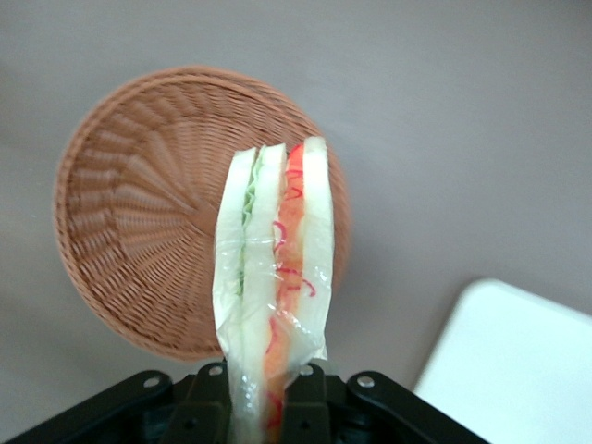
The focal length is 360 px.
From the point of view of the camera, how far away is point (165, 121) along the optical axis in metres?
0.371

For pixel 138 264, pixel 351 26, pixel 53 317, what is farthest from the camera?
pixel 53 317

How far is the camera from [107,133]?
0.350 meters

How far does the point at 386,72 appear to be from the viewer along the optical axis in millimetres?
369

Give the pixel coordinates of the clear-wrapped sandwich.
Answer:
(273, 269)

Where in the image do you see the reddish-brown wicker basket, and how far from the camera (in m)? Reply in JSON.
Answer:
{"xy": [139, 231], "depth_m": 0.396}

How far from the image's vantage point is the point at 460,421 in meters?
0.429

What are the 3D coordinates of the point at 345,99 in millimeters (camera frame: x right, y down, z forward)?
(49, -134, 375)

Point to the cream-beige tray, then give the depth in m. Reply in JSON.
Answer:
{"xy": [518, 369], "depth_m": 0.416}

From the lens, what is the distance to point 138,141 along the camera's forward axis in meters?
0.376

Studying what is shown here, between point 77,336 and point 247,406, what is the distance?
0.418 m

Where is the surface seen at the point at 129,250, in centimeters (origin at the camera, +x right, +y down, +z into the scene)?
(-18.8, 2.6, 39.8)

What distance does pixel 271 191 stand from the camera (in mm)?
157

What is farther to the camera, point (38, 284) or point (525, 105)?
point (38, 284)

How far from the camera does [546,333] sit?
0.407 metres

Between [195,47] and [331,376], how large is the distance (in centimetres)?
36.7

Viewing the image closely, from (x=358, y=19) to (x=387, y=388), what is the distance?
0.366 metres

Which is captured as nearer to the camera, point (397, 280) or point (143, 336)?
point (143, 336)

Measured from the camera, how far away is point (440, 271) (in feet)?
1.318
